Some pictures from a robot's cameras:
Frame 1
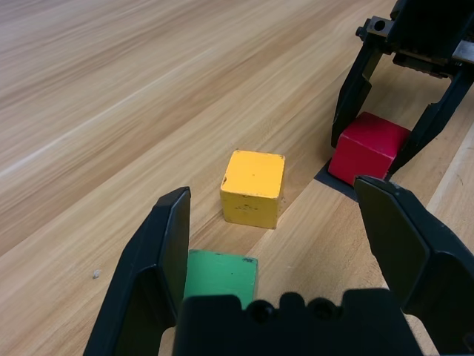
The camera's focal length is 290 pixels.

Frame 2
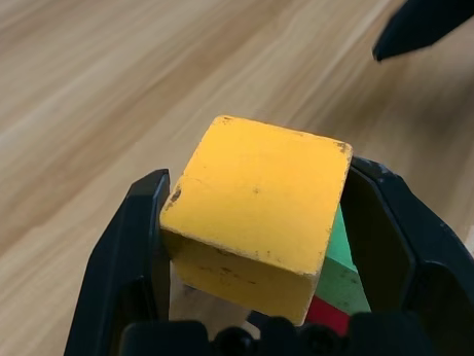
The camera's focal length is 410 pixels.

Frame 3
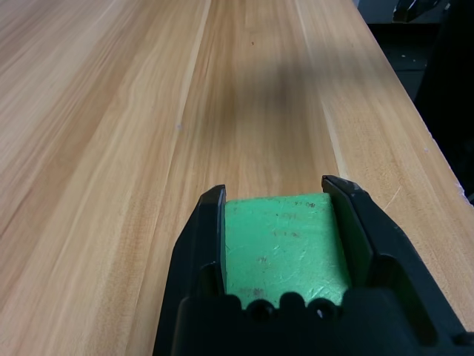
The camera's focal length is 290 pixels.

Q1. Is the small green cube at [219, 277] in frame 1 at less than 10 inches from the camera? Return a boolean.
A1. true

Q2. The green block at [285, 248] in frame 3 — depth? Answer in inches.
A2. The camera is separated from the green block at [285, 248] in frame 3 by 4.2 inches.

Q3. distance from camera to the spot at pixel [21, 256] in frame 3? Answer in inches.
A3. The spot at pixel [21, 256] in frame 3 has a depth from the camera of 7.7 inches.

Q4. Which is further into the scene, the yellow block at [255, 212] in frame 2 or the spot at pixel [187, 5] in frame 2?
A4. Of the yellow block at [255, 212] in frame 2 and the spot at pixel [187, 5] in frame 2, the camera is farther from the spot at pixel [187, 5] in frame 2.

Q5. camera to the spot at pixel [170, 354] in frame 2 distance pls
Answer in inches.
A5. The camera is separated from the spot at pixel [170, 354] in frame 2 by 2.3 inches.

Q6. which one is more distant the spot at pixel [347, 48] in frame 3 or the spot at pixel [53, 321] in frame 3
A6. Looking at the spot at pixel [347, 48] in frame 3 and the spot at pixel [53, 321] in frame 3, the one further back is the spot at pixel [347, 48] in frame 3.

